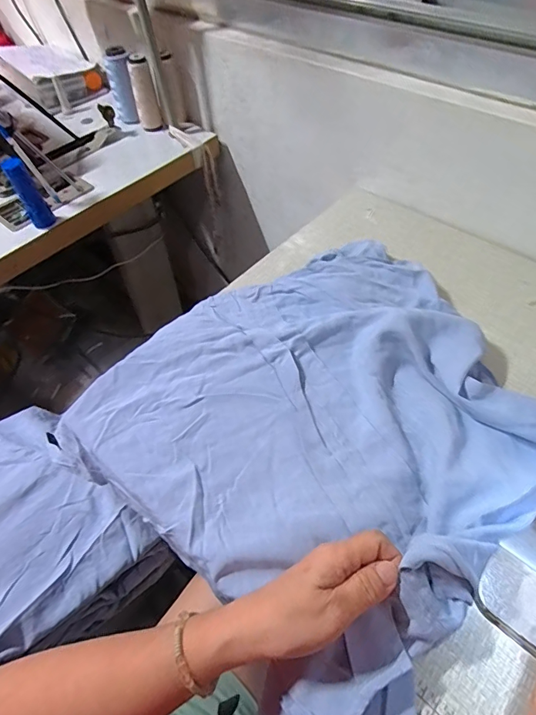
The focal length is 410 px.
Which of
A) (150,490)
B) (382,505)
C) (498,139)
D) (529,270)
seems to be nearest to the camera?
(382,505)

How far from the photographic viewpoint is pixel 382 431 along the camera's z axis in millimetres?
392

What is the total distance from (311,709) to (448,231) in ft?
1.851

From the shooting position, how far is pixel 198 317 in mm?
501

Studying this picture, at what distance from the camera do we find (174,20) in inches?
28.42

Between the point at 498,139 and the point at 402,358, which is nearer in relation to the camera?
the point at 402,358

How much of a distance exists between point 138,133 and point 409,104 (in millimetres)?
519

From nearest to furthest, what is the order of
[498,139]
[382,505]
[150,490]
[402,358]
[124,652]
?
[124,652] → [382,505] → [150,490] → [402,358] → [498,139]

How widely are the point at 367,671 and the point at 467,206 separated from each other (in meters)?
0.538

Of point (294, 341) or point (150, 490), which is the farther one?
point (294, 341)

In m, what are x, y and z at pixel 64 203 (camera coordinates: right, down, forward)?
(-0.329, -0.250, 0.669)

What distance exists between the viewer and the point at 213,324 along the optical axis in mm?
485

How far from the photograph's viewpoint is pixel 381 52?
0.559 metres

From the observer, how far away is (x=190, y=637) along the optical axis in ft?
0.918

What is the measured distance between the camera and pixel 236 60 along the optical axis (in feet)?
2.217

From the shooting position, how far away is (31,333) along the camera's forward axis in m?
1.400

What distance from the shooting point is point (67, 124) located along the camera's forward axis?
0.865 m

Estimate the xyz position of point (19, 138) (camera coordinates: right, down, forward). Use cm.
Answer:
(-43.5, -38.2, 72.1)

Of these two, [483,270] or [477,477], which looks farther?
[483,270]

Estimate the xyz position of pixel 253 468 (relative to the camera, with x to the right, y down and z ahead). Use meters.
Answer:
(-0.014, 0.104, 0.388)

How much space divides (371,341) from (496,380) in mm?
140

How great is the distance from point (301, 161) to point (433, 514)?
0.598m

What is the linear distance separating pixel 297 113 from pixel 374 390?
48.3cm
